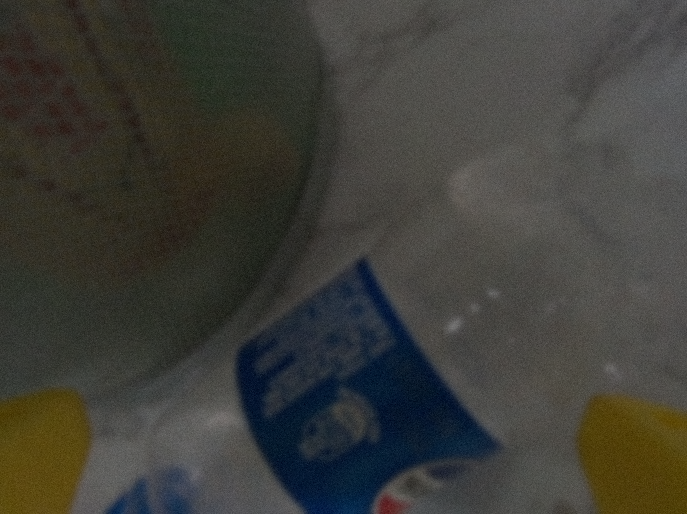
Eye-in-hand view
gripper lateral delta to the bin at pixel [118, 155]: 4 cm to the left
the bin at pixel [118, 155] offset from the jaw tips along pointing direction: 2 cm
